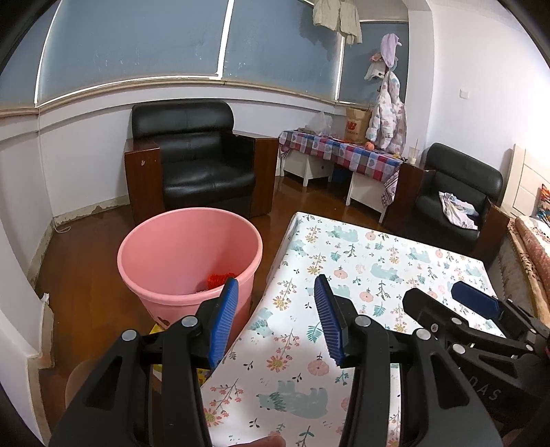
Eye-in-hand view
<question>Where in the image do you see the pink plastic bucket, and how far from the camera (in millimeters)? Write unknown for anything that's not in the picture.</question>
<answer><179, 275>, 396 millimetres</answer>
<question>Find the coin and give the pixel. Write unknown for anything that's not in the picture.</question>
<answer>unknown</answer>
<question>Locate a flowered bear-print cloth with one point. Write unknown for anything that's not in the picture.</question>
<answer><361, 275></answer>
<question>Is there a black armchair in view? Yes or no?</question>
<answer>Yes.</answer>
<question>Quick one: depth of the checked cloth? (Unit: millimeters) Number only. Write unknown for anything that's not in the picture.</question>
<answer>1643</answer>
